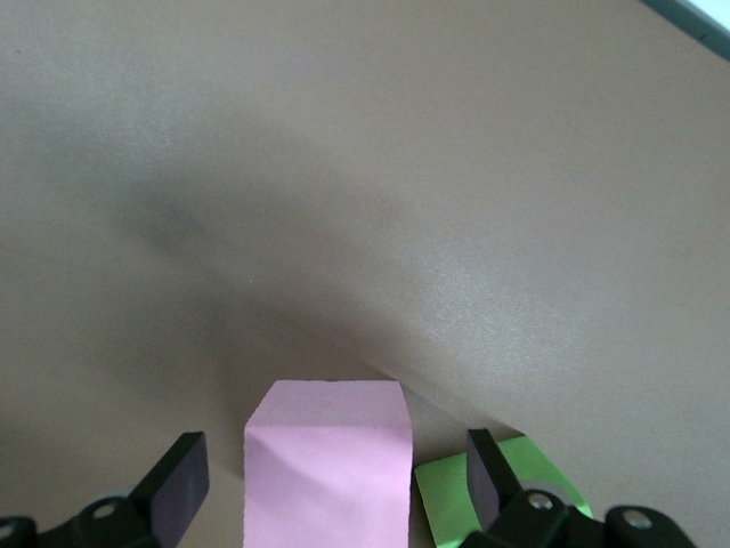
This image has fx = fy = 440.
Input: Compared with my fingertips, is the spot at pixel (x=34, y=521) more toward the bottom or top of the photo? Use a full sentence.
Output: The spot at pixel (x=34, y=521) is nearer the bottom of the photo than the fingertips.
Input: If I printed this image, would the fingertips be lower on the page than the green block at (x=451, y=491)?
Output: No.
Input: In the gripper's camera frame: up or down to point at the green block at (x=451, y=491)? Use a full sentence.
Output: In this camera frame, the fingers aim at the green block at (x=451, y=491) once they move down.
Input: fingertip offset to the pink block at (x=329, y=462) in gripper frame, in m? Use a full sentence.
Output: To land the fingertips on the pink block at (x=329, y=462), translate the gripper 0.003m left, 0.009m down and 0.003m back.
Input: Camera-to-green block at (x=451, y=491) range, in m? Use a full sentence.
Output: Measured from the camera, the green block at (x=451, y=491) is 0.196m away.
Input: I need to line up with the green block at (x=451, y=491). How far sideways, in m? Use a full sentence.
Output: Lining my fingers up with the green block at (x=451, y=491) takes a sideways move of 0.048m right.
